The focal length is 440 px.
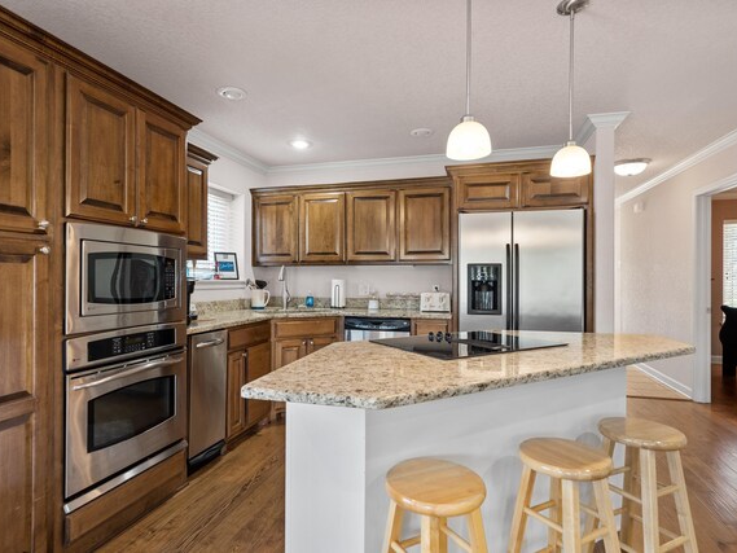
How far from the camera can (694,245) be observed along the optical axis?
442cm

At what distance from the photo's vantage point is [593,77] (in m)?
2.67

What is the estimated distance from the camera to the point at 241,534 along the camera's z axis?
209cm

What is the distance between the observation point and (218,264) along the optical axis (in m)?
4.07

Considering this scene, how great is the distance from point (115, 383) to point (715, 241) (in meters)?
7.51

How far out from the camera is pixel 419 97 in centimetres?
296

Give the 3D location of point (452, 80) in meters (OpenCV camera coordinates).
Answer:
(0.52, -1.20, 2.72)

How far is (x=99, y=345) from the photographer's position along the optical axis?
1951mm

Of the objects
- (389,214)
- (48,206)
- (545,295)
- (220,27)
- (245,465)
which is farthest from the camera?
(389,214)

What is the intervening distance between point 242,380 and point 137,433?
107cm

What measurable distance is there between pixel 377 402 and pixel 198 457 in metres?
2.13

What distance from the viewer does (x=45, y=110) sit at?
68.5 inches

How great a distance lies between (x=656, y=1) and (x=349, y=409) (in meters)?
2.19

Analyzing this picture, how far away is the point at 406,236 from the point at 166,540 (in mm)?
2989

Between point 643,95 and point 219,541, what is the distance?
3.61m

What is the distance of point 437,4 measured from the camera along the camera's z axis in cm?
197

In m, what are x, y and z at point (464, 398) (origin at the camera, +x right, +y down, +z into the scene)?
(0.35, 0.44, 1.60)

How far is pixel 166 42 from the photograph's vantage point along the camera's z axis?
7.36 ft

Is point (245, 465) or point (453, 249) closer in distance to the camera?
point (245, 465)

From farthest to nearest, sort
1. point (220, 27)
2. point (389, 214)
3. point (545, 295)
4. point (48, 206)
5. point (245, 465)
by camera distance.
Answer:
point (389, 214)
point (545, 295)
point (245, 465)
point (220, 27)
point (48, 206)

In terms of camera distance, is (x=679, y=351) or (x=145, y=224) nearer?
(x=679, y=351)

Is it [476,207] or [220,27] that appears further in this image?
[476,207]

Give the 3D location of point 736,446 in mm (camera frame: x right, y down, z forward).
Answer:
(2694, 1245, 3299)
